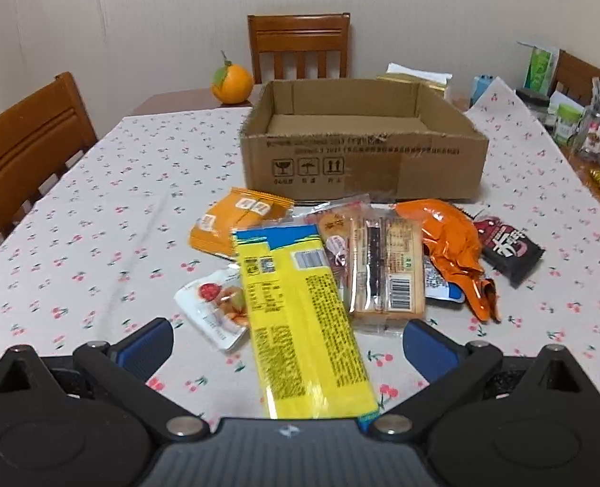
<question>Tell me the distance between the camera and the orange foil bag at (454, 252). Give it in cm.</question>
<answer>Its depth is about 26.4 centimetres.</answer>
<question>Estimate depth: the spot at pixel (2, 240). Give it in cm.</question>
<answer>About 40.0 centimetres from the camera.</answer>
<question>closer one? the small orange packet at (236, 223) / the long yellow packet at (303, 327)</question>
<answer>The long yellow packet is nearer the lens.</answer>
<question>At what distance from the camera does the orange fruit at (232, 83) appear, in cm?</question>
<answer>About 59.9 centimetres from the camera.</answer>
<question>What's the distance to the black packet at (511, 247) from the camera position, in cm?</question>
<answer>Its depth is about 27.9 centimetres.</answer>
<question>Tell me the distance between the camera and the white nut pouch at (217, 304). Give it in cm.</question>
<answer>Roughly 24.2 centimetres.</answer>
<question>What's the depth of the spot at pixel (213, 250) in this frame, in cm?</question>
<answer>30.3 centimetres, roughly.</answer>
